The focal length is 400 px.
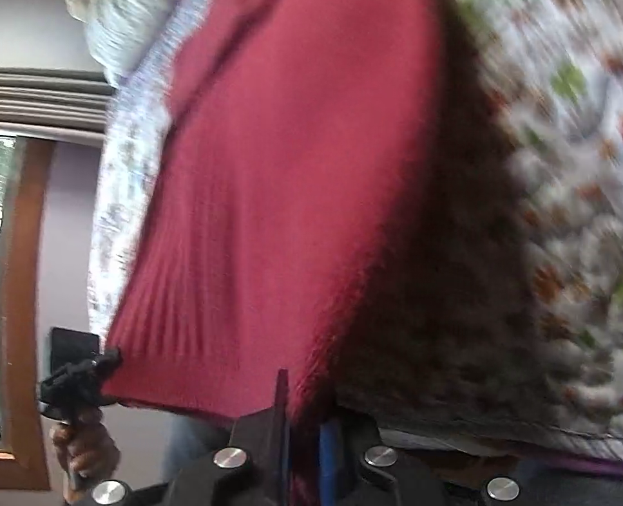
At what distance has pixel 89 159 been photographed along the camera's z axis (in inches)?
60.20

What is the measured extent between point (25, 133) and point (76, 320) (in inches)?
32.16

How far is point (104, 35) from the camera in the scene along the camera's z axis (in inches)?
32.16

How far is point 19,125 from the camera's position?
1.237 metres

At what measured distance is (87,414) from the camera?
1.420 ft

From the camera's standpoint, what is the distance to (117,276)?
823 millimetres

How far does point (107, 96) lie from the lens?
1469mm

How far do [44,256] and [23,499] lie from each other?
3.568 ft

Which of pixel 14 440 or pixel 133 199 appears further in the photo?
pixel 14 440

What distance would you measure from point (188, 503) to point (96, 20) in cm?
112.9

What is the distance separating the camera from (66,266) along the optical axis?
4.653ft

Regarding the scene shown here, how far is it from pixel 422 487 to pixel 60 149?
187.1cm

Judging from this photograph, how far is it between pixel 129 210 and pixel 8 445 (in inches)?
50.03

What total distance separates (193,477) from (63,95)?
5.932 ft

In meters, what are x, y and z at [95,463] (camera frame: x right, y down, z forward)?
(-0.281, 0.269, 0.404)

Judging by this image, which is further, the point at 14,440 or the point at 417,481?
the point at 14,440

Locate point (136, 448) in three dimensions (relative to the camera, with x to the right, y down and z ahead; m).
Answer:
(-0.753, 0.833, 1.436)

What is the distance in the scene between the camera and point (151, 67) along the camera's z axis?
0.855 metres

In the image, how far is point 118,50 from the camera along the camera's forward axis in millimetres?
860

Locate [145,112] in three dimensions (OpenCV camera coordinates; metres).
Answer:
(-0.369, -0.321, 0.799)

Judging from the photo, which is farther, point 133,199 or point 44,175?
point 44,175

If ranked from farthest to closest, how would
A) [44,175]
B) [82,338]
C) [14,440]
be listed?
[44,175]
[14,440]
[82,338]

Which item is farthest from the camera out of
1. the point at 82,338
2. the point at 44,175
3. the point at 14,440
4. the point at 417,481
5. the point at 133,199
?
the point at 44,175
